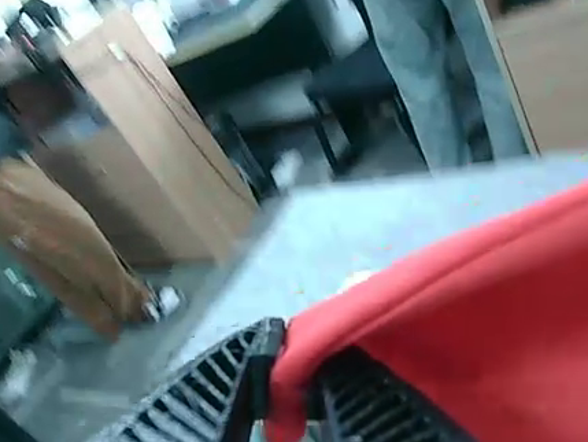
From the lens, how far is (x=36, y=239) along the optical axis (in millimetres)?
1898

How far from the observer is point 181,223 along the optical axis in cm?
214.9

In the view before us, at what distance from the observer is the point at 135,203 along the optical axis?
2194mm

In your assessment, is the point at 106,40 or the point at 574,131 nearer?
the point at 574,131

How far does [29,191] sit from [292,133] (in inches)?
49.24

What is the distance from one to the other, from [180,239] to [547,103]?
134.4 cm

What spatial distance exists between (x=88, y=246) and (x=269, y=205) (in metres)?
0.711

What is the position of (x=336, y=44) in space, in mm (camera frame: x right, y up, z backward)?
(166, 685, -2429)

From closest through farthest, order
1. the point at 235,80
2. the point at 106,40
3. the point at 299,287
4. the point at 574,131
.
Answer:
the point at 299,287 → the point at 574,131 → the point at 106,40 → the point at 235,80

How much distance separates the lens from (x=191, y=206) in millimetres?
2149

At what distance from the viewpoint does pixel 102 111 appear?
1.921 meters

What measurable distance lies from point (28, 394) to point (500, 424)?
90.45 inches

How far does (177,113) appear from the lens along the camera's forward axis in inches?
83.70

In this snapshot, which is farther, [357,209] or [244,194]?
[244,194]

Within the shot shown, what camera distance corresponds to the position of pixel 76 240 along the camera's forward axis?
1.961m

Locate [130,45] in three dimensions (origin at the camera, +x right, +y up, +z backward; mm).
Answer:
(-513, 550, -1989)

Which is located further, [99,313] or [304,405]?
[99,313]

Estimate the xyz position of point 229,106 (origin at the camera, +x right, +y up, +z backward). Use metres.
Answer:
(-0.278, 0.495, -2.711)

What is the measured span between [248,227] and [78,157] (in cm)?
64.3

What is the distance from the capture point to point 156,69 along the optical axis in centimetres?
206.1

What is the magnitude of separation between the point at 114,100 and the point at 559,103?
4.210 ft

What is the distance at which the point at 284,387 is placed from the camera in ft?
0.378

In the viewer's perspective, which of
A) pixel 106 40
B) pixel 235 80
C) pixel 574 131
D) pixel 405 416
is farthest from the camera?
pixel 235 80
